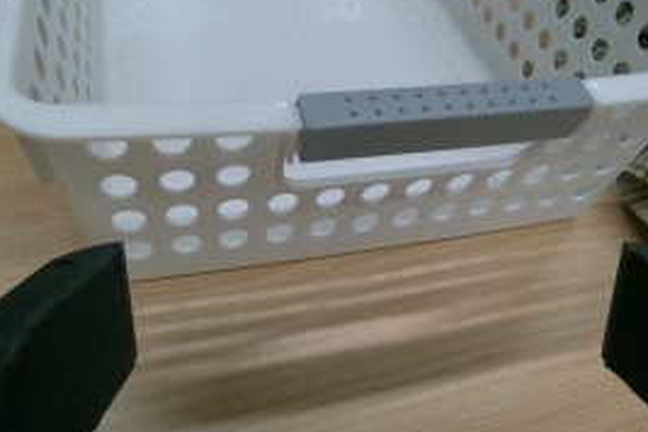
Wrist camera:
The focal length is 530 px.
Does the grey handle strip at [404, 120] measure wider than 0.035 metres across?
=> No
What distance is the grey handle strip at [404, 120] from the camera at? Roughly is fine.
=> 0.12 metres
